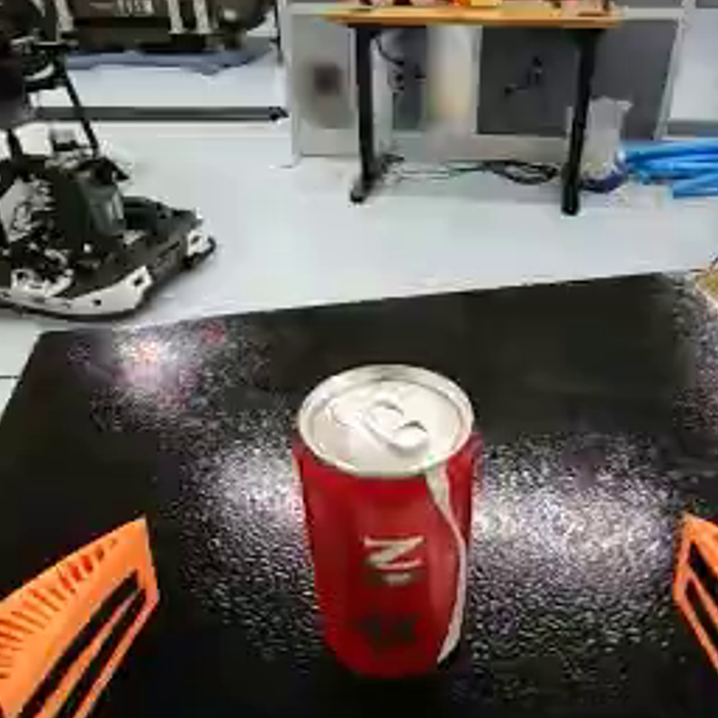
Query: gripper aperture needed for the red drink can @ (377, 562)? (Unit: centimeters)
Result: It's about 5.3 cm across.
